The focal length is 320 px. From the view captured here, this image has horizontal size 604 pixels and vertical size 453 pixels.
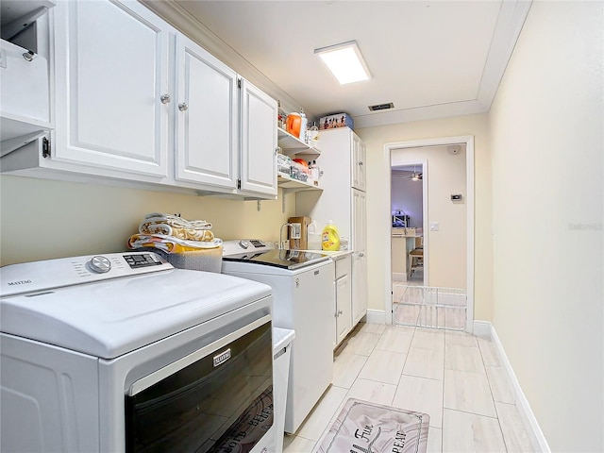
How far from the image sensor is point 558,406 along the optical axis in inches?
53.7

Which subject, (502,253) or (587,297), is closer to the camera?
(587,297)

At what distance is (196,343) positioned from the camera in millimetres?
938

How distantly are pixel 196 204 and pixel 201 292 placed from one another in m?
1.08

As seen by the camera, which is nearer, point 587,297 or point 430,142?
point 587,297

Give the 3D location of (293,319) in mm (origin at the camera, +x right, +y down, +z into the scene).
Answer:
(-44, 505, 1765)

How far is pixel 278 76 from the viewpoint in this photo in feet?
8.74

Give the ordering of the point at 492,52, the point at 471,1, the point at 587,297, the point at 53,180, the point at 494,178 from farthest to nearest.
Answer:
the point at 494,178 > the point at 492,52 > the point at 471,1 > the point at 53,180 > the point at 587,297

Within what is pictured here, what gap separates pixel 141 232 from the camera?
157 centimetres

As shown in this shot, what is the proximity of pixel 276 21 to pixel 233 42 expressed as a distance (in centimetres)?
39

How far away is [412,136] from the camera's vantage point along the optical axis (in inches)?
143

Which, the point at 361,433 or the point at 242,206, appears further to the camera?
the point at 242,206

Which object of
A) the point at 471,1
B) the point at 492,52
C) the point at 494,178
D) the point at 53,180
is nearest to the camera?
the point at 53,180

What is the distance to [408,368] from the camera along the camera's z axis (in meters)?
2.65

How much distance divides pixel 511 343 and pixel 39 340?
2713 mm

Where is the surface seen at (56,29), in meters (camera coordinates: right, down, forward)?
(-0.75, -0.60, 1.00)

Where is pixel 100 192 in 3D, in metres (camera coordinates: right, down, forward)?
(-0.92, -0.16, 1.48)

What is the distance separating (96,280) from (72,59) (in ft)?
2.43

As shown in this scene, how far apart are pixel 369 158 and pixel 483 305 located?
6.61 feet

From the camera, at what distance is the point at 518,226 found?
2074 mm

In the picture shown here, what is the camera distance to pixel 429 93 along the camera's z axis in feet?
10.0

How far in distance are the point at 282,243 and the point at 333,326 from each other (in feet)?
2.95

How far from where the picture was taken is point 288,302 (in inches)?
69.1
